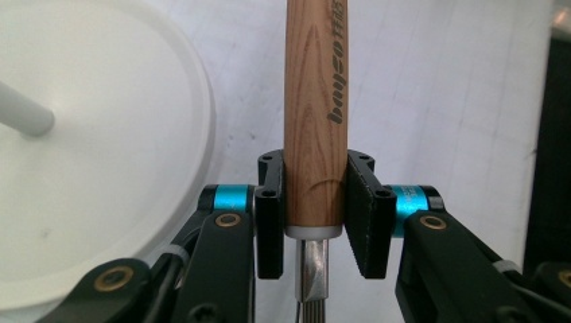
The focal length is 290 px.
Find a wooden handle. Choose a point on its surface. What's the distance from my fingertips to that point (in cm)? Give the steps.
Where the fingertips would meet: at (310, 181), depth ≈ 11.4 cm
Wooden handle: at (315, 37), depth ≈ 9.2 cm
Forward = object depth - fingertip depth = 9.2 - 11.4 = -2.2 cm
Right of the fingertips ≈ 0.0 cm
Down from the fingertips ≈ -4.7 cm
Distance = sqrt(forward^2 + right^2 + down^2) = sqrt((-2.2)^2 + 0.0^2 + (-4.7)^2) = 5.2 cm
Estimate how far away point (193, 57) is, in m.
0.193
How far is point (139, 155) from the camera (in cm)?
17.3
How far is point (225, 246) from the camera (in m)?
0.062
